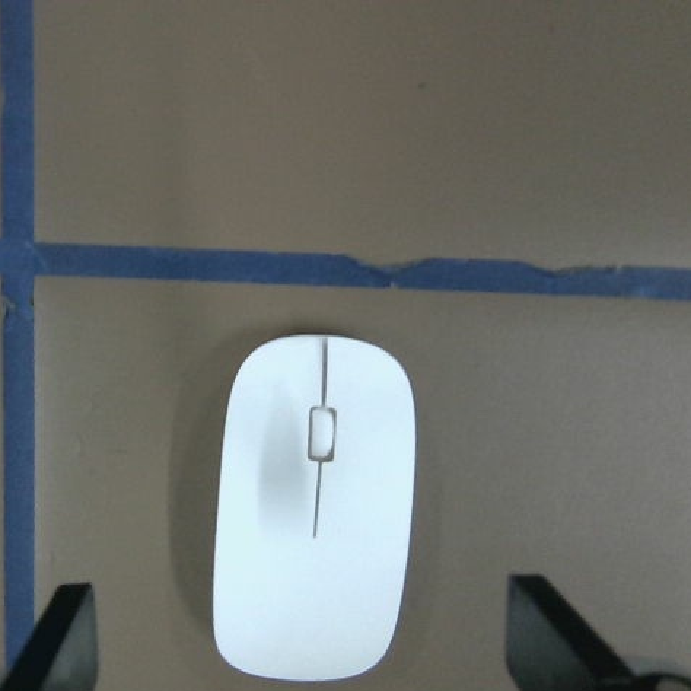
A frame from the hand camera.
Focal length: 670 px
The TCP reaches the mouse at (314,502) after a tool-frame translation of 0.7 cm right, 1.1 cm up and 3.8 cm forward.
